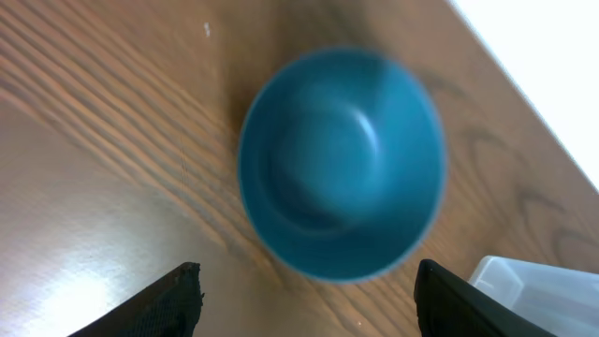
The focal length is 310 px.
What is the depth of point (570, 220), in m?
0.421
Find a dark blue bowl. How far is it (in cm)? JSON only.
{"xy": [342, 148], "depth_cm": 28.5}
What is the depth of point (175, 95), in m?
0.236
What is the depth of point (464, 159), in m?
0.347
